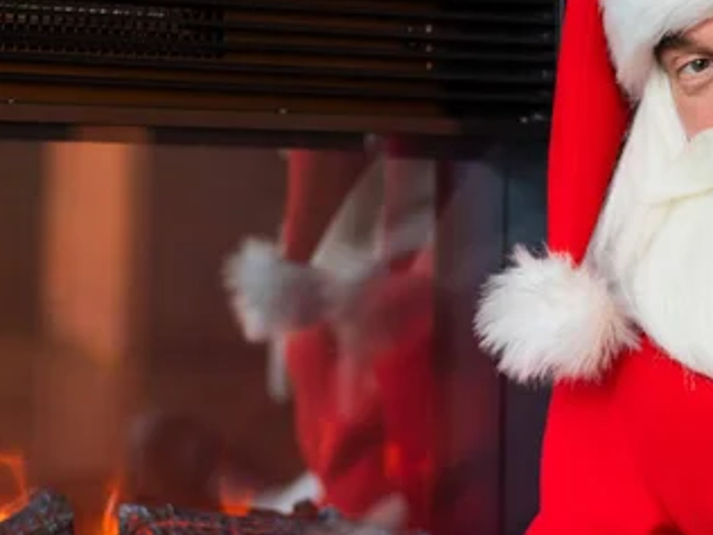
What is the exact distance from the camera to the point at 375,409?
5.47 feet

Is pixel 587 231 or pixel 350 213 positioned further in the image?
pixel 350 213

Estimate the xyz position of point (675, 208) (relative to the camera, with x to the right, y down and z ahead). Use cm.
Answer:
(27, -5, 122)

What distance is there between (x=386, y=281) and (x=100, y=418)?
36cm

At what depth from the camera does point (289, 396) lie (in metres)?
1.64

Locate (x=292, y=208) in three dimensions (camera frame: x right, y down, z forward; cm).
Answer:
(-7, -7, 161)

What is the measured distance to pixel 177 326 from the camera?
62.6 inches

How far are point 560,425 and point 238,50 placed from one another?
1.68 feet

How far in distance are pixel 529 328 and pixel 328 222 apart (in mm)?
453

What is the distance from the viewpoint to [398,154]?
1605 mm

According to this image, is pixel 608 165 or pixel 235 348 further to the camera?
pixel 235 348

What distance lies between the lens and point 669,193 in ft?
3.97

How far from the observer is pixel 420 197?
1.63m

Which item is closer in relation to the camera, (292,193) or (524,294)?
(524,294)

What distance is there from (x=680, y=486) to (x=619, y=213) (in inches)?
9.8

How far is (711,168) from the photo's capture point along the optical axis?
1182mm

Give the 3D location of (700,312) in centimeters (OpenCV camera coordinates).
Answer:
(28, 4, 116)

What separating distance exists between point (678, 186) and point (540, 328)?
0.55 ft

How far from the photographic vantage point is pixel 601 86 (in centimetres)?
131

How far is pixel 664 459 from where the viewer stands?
1.20m

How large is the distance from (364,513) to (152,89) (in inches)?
21.8
